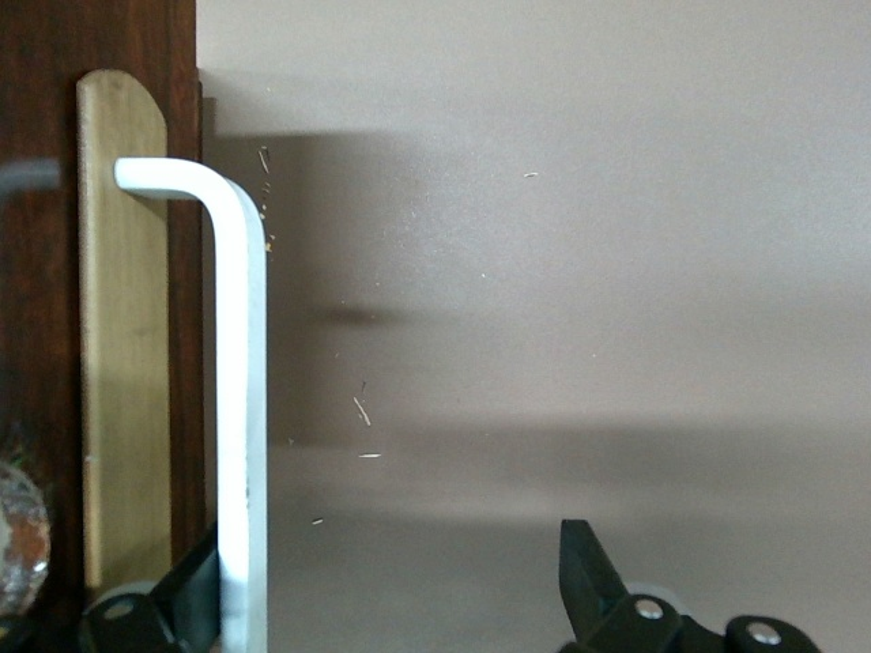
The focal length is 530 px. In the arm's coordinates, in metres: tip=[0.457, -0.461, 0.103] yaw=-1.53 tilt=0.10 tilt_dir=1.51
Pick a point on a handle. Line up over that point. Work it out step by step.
Handle: at (153, 177)
Going straight down, the gripper lands at: (440, 434)
Error right in the picture ~ -0.056 m
Error up in the picture ~ 0.104 m
Picture right, in the arm's axes = (cos(yaw), sin(yaw)) = (cos(-1.53), sin(-1.53)) = (0.041, -0.999)
Picture up, in the arm's axes = (-sin(yaw), cos(yaw)) = (0.999, 0.041)
Move = error right * picture right + error up * picture up = -0.056 * (0.041, -0.999) + 0.104 * (0.999, 0.041) = (0.102, 0.060) m
Goal = tip + move = (0.457, -0.461) + (0.102, 0.060) = (0.559, -0.401) m
Distance to move = sqrt(0.102**2 + 0.060**2) = 0.118 m
Lined up already (within 0.02 m)? 0.118 >= 0.02, so no
